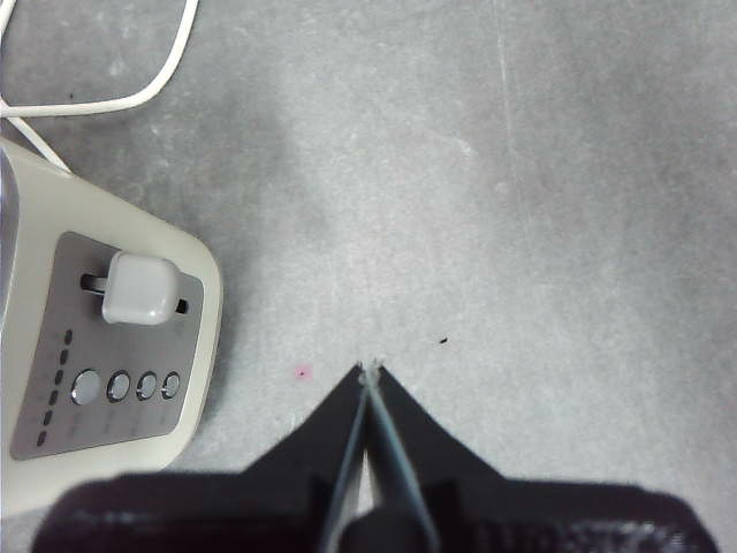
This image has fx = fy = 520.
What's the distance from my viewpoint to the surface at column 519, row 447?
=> 0.293 m.
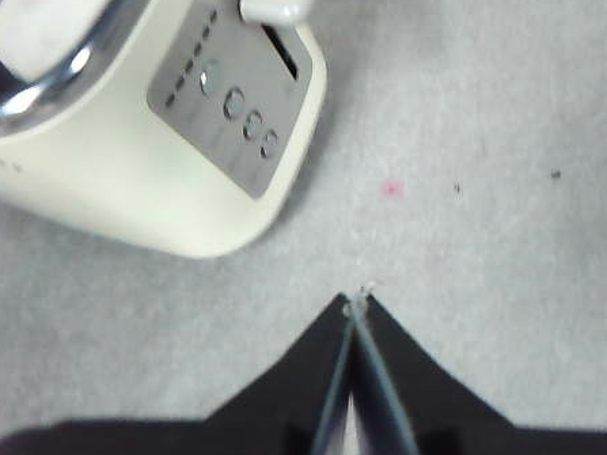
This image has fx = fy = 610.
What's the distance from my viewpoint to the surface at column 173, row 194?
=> 0.264 m.
